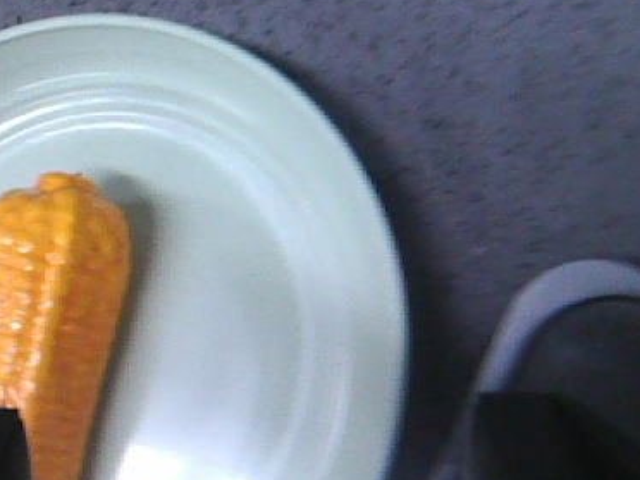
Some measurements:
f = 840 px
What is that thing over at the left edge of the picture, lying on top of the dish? An orange-yellow ear of corn, possibly a toy
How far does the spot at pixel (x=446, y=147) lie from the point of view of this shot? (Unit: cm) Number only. 24.2
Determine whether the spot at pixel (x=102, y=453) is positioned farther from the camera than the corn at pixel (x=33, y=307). Yep.
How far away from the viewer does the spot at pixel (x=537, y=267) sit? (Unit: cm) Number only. 23.0
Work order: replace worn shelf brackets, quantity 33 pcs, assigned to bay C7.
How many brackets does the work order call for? 33 pcs
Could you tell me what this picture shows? A shiny orange-yellow ear of corn lies on a pale greenish plate on a dark speckled surface, with part of a grey curved object at the lower right.
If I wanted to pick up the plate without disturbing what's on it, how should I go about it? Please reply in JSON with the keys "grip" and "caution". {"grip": "hold it by the rim and keep it level", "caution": "tilting it could make the item on top roll or slide off"}
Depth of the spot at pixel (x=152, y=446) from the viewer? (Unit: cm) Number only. 23.7
